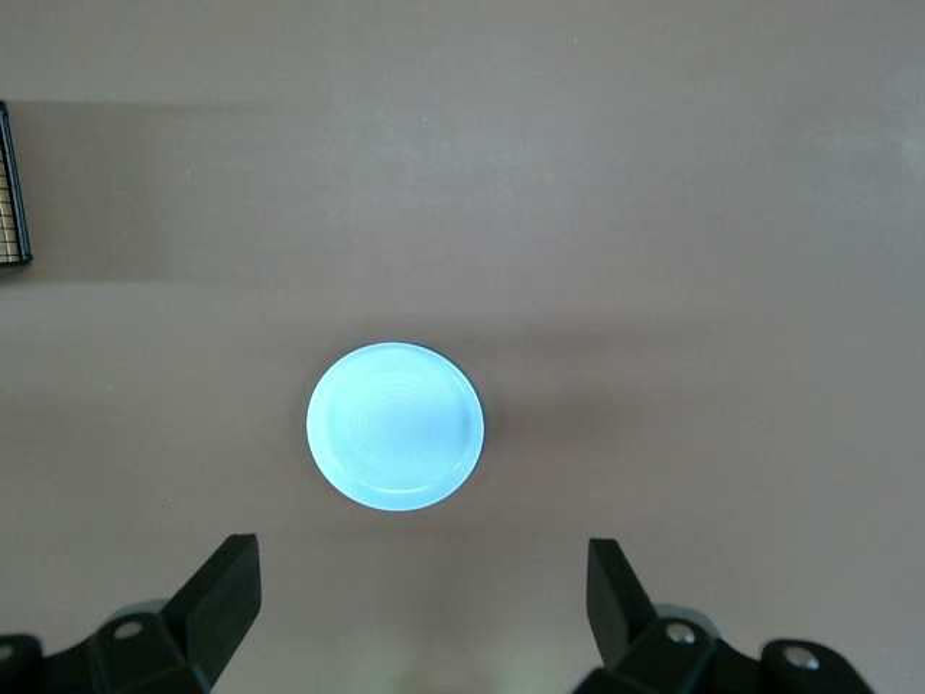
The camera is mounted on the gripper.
required lateral move for the plate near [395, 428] - Left.
remaining TCP advance to the plate - 43 centimetres.
